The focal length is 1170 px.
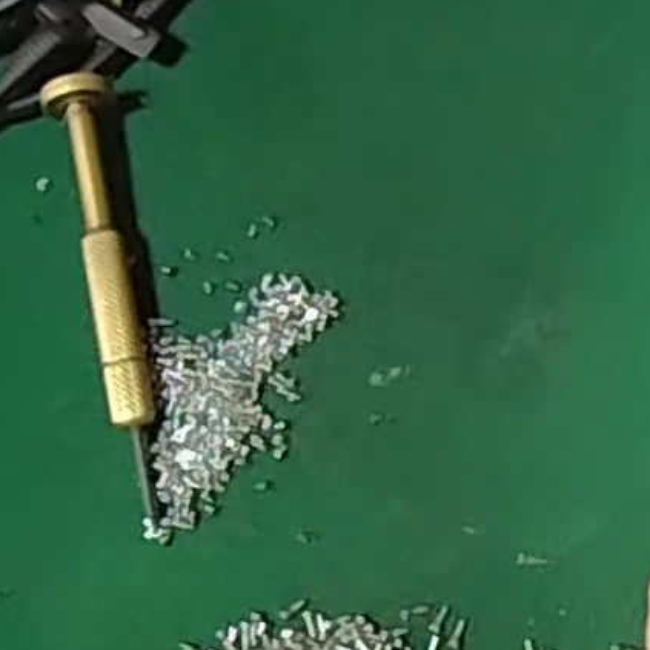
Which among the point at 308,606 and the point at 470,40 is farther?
the point at 470,40

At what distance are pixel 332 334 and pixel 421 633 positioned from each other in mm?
64

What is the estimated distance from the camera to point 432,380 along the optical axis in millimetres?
245

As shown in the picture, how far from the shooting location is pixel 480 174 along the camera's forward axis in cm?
25.8

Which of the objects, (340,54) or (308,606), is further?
(340,54)

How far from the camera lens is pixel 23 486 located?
0.797 ft

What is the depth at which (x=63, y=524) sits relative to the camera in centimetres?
24.0

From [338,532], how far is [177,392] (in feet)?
0.145

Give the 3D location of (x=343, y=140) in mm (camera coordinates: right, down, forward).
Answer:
(4, -40, 261)

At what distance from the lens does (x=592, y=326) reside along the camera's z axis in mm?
247

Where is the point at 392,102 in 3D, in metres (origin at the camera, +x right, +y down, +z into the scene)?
(0.015, -0.049, 0.263)

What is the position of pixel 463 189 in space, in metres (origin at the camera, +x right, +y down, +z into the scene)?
(0.030, -0.029, 0.257)

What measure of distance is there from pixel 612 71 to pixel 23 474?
0.154m

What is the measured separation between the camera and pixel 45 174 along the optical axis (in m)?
0.259

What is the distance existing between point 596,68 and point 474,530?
0.105 meters

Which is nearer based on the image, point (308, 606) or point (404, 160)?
point (308, 606)

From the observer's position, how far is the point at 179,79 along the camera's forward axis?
265 millimetres

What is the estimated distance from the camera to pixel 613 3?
265 mm

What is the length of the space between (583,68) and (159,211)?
0.321ft

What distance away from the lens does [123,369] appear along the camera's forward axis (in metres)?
0.239

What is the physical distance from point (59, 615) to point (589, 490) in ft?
0.362
